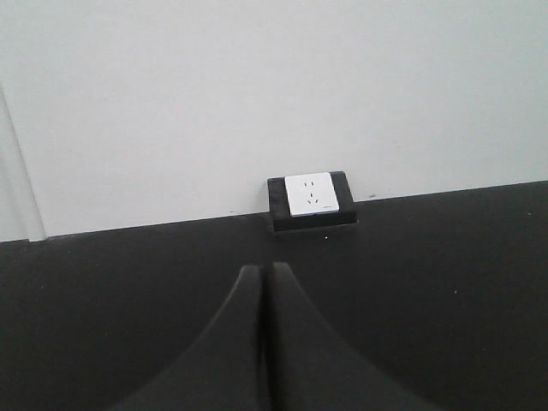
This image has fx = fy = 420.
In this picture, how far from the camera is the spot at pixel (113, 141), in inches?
29.2

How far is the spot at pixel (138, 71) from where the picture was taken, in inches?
27.6

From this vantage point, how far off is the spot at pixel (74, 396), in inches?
16.9

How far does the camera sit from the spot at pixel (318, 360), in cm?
7.1

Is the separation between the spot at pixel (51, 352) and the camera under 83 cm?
Yes.

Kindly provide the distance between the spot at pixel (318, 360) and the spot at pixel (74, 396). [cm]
45.1

